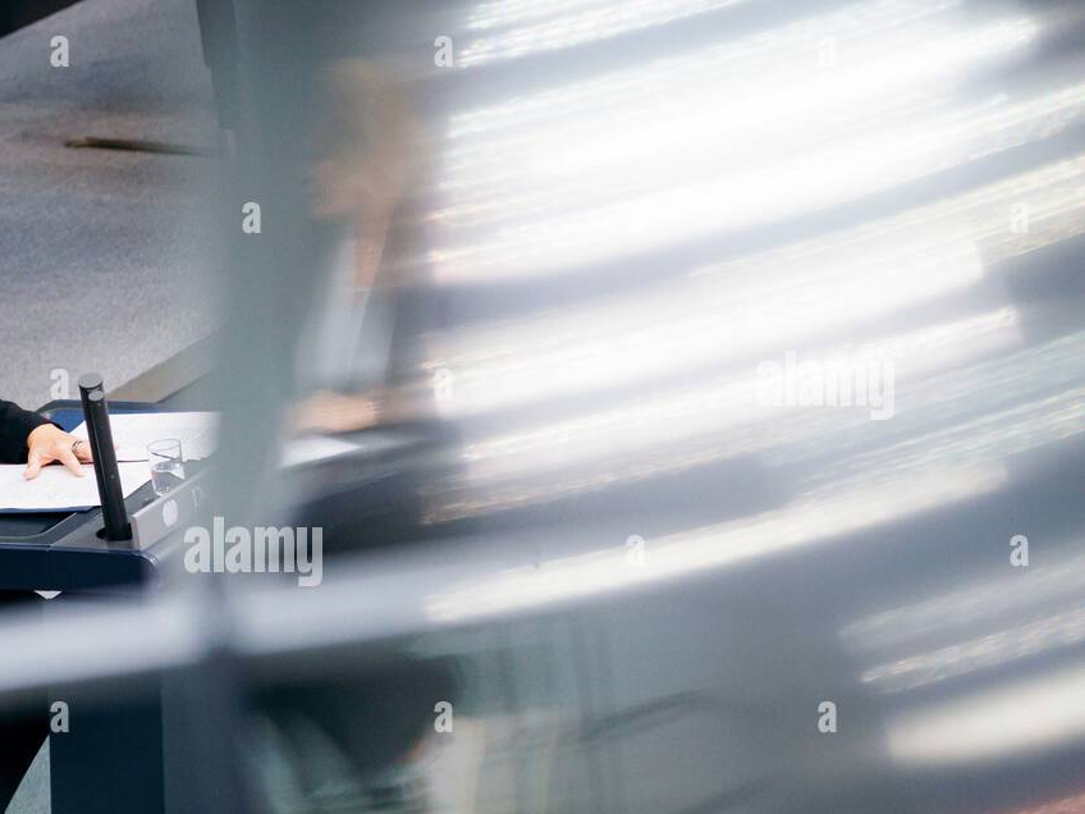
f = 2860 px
Operator: Which is the more distant of the microphone and pixel (x=374, y=407)? Return JSON.
Robot: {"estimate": "microphone"}
Operator: Which is the more distant of pixel (x=403, y=405) and the white document at (x=32, y=492)? Return JSON.
Robot: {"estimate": "white document at (x=32, y=492)"}
Operator: How far is the microphone at (x=104, y=460) located from the white document at (x=32, y=492) (metres)? Return JSON.
Robot: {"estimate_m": 0.3}
